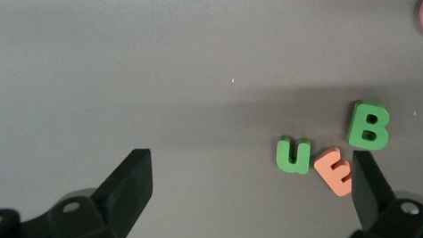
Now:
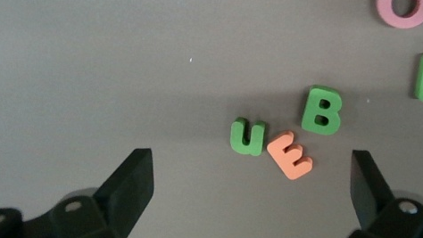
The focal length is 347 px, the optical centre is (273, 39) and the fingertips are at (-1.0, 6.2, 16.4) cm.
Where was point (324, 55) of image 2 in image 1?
[368, 70]
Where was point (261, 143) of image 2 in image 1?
[307, 161]
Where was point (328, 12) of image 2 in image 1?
[371, 26]
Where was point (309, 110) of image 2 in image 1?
[356, 125]
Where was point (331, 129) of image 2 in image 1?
[379, 144]
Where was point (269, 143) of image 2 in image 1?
[316, 160]
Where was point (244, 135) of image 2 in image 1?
[290, 153]
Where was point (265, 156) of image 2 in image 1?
[312, 173]
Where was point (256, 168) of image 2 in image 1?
[304, 185]
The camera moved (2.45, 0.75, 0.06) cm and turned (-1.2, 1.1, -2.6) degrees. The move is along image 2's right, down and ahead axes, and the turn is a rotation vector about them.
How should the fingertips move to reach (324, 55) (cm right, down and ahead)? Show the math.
Match in image 1: (368, 70)
Lens distortion: small
Without the rotation = (368, 70) rotated by (1.2, -1.1, 2.6) degrees = (359, 67)
Parallax in x = 359 − 324 = 35 px
Pixels from centre = 359 − 273 = 86 px
Depth = (focal length × move right − pixels from centre × move ahead) / parallax = (347 × 2.45 − 86 × 0.06) / 35 = (850.15 − 5.16) / 35 = 844.99 / 35 = 24.1 cm
Right of the camera = (x − centre x) × depth / focal length = (324 − 273) × 24.1 / 347 = 3.5 cm
Down from the camera = (y − centre y) × depth / focal length = (55 − 39) × 24.1 / 347 = 1.1 cm
From the fingertips = (right, down, depth) − fingertips = (3.5, 1.1, 24.1) − (-1.0, 6.2, 16.4) = (4.5, -5.1, 7.7) cm
Would closing now pinch that exact spot? no
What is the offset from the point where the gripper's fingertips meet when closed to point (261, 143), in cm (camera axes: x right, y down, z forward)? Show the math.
Match in image 1: (307, 161)
Lens distortion: small
Without the rotation = (307, 161) rotated by (1.2, -1.1, 2.6) degrees = (295, 154)
Parallax in x = 295 − 261 = 34 px
Pixels from centre = 295 − 273 = 22 px
Depth = (focal length × move right − pixels from centre × move ahead) / parallax = (347 × 2.45 − 22 × 0.06) / 34 = (850.15 − 1.32) / 34 = 848.83 / 34 = 25.0 cm
Right of the camera = (x − centre x) × depth / focal length = (261 − 273) × 25.0 / 347 = -0.9 cm
Down from the camera = (y − centre y) × depth / focal length = (143 − 39) × 25.0 / 347 = 7.5 cm
From the fingertips = (right, down, depth) − fingertips = (-0.9, 7.5, 25.0) − (-1.0, 6.2, 16.4) = (0.1, 1.3, 8.6) cm
Would closing now pinch that exact spot? no
